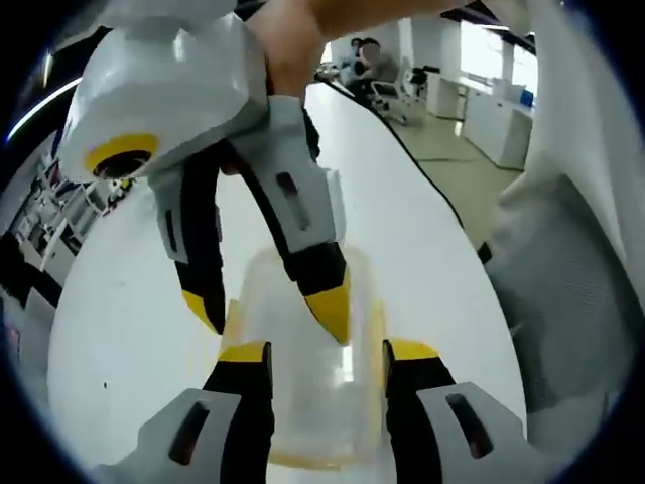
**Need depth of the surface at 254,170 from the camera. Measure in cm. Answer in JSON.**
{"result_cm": 7.8}

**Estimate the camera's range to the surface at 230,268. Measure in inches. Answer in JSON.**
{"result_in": 10.6}

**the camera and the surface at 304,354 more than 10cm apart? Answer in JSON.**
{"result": true}

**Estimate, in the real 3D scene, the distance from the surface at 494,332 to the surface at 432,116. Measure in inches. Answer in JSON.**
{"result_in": 153.1}

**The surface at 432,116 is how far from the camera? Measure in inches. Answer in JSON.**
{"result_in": 113.4}

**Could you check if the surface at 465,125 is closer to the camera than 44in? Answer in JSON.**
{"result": false}

